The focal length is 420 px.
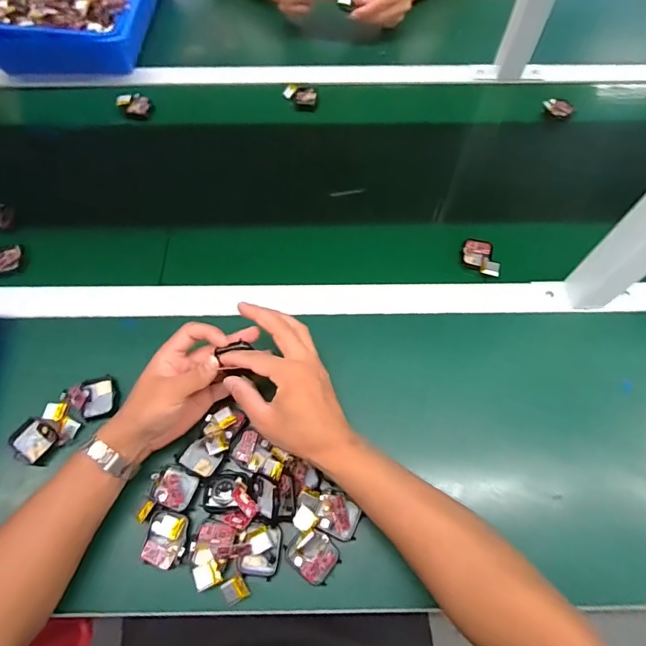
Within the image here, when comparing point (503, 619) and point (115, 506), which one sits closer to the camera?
point (503, 619)

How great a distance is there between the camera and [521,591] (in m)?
0.314

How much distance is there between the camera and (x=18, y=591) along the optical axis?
0.330 metres

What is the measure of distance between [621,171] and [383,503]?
614 millimetres

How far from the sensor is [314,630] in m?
0.533

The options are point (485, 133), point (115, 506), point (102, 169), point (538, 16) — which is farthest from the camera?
point (102, 169)

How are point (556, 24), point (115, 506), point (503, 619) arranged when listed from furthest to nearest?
point (556, 24)
point (115, 506)
point (503, 619)

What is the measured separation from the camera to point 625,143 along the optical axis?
24.17 inches

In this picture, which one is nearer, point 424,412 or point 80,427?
point 80,427

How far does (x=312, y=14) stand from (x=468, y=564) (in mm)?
881

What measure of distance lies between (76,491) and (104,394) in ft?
0.383

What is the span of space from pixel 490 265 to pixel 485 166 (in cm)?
37.2

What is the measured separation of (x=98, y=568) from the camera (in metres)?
0.382

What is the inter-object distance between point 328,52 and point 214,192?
502 mm

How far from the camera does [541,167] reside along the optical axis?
714 mm

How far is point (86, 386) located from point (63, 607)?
202mm

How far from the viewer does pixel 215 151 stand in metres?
1.116

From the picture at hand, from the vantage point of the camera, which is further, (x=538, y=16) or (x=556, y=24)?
(x=556, y=24)

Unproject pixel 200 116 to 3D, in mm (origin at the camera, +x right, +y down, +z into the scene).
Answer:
(-194, -327, 664)

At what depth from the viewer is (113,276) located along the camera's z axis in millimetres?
596

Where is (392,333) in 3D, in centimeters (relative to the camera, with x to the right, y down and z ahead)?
(10.8, 1.6, 65.6)

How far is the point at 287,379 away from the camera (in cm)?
36.8

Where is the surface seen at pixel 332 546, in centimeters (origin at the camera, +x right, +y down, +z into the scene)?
(0.9, 20.6, 38.6)
